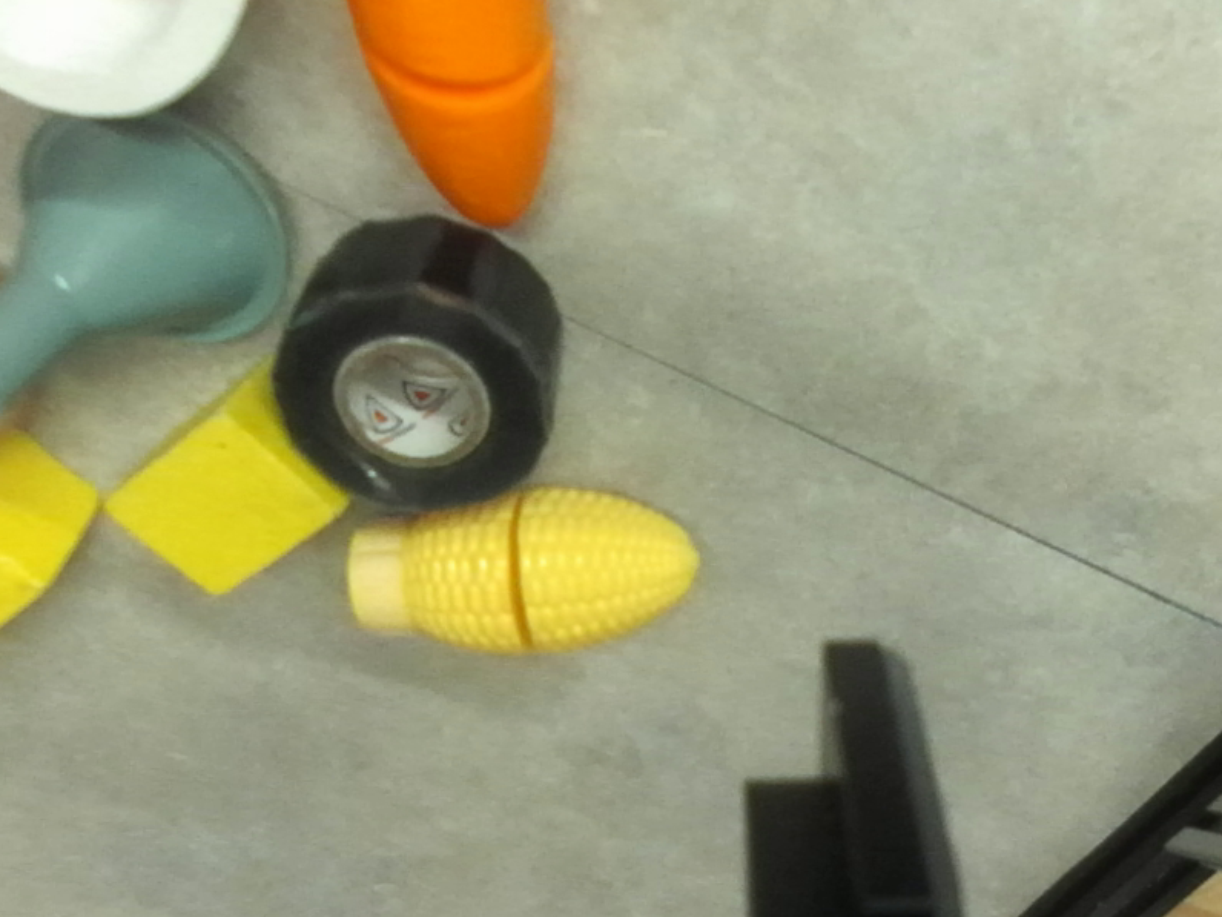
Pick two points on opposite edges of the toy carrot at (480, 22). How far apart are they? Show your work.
True span ~ 3.3 cm
Edges: (361, 48), (547, 8)
Apparent span = sqrt((547 - 361)**2 + (48 - 8)**2) = 190 px
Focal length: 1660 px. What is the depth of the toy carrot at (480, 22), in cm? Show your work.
Distance = focal length * true span / apparent span = 1660 * 3.3 / 190 = 28.8 cm
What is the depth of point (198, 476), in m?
0.35
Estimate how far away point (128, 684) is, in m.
0.43
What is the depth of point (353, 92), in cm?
32.1
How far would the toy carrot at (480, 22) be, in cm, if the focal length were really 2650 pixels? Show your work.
Distance = focal length * true span / apparent span = 2650 * 3.3 / 190 = 46.0 cm
